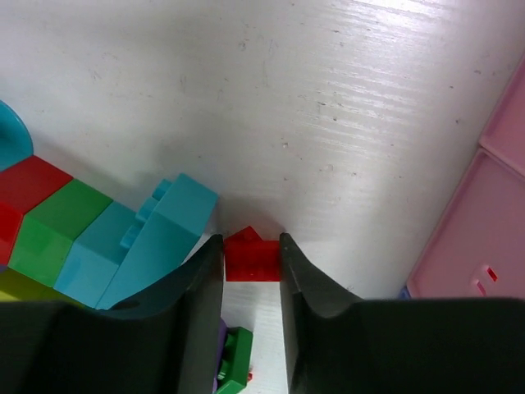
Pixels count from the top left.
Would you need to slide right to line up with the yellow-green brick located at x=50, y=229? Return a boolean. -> False
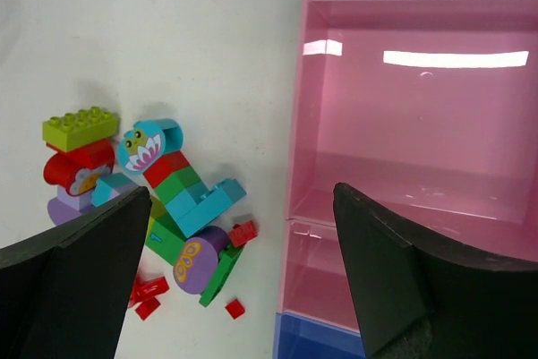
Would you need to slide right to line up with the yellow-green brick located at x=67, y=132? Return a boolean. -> False
